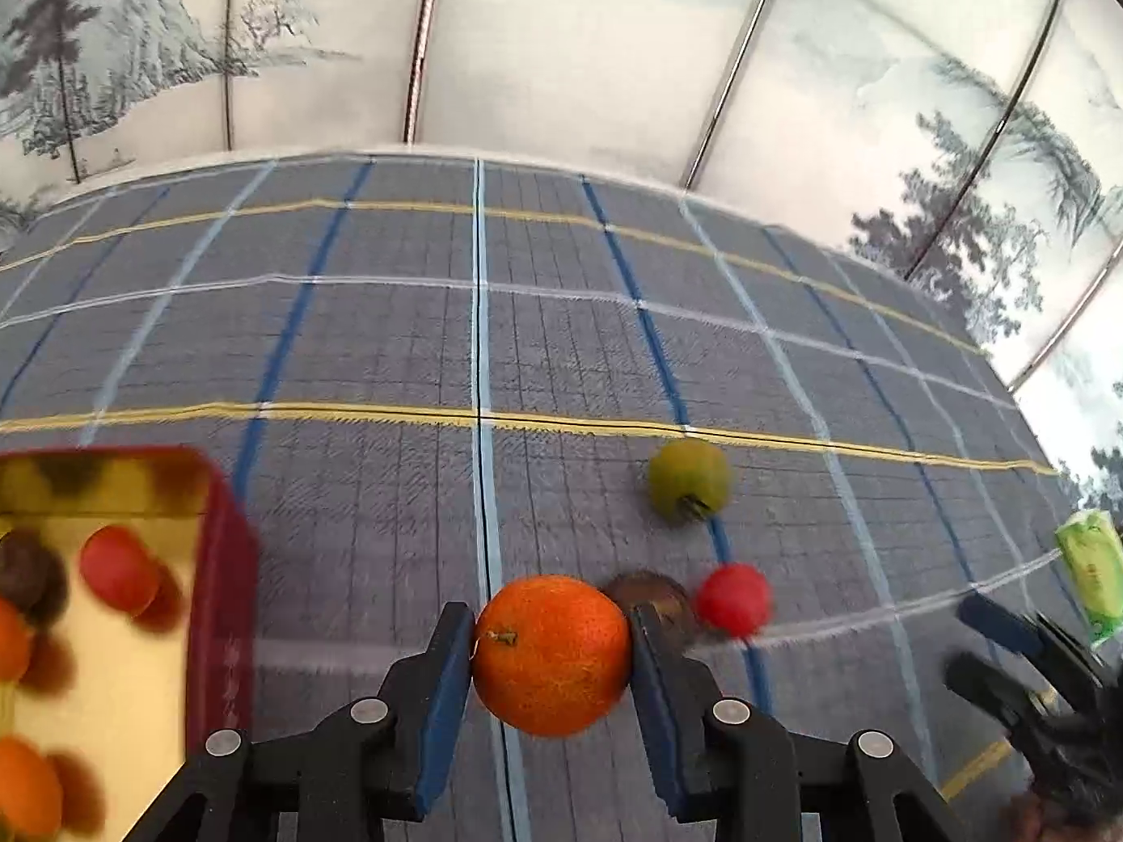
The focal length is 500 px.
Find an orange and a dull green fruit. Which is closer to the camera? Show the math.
Orange: at (552, 654), depth ~ 10.0 cm
Dull green fruit: at (688, 477), depth ~ 19.4 cm
Comparison: 10.0 < 19.4
Answer: orange
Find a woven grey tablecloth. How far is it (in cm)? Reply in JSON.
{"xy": [480, 344], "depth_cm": 25.2}
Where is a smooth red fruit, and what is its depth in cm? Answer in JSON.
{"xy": [734, 599], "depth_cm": 17.2}
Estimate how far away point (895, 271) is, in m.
0.750
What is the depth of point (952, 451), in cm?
32.2
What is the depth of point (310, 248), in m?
0.276
